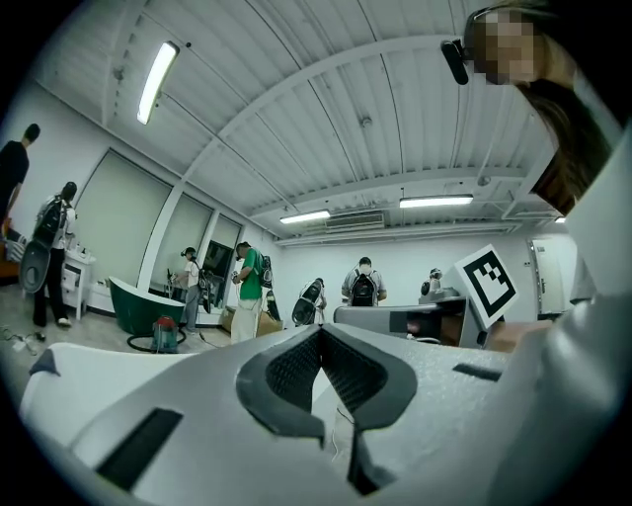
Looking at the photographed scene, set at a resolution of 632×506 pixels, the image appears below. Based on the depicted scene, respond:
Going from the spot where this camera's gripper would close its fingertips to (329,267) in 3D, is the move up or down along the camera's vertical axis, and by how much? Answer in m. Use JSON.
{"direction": "down", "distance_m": 0.383}

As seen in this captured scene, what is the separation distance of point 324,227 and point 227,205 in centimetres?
247.6

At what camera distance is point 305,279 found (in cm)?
413.3

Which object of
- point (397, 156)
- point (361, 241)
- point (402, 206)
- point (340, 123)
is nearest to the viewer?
point (340, 123)

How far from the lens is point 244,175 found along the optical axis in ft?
7.988

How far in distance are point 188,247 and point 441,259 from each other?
210.15 inches

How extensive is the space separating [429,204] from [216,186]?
4.072m

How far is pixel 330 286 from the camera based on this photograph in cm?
377.6

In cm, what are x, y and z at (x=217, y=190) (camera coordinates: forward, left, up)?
(282.3, 220.8, 135.5)

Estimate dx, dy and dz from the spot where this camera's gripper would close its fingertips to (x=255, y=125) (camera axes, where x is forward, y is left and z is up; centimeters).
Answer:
(140.3, 81.2, 169.7)

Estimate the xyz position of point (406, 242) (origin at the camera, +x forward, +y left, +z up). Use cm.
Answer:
(325.9, -214.3, 20.1)

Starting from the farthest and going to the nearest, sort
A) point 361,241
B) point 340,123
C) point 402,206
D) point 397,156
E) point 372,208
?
point 361,241
point 372,208
point 402,206
point 397,156
point 340,123

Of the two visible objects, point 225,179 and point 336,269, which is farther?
point 336,269

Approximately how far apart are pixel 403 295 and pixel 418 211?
1.849 m

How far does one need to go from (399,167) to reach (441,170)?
2.200ft

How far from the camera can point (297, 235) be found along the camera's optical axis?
457.1 centimetres

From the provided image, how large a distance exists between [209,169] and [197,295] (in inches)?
93.47

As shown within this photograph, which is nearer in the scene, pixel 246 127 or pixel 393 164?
pixel 246 127

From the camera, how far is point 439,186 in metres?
2.014

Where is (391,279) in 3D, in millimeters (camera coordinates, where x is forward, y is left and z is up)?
(3198, -1721, -653)

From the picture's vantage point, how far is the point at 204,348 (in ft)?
5.644

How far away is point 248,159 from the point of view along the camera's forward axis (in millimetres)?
2090

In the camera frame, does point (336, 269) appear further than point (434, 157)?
Yes

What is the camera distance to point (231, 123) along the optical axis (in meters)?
1.286

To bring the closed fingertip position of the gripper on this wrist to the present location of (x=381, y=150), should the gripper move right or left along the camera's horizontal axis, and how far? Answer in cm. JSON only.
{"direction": "right", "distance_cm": 88.4}

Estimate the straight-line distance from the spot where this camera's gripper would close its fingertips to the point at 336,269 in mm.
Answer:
3790

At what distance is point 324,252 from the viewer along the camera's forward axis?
13.551 feet
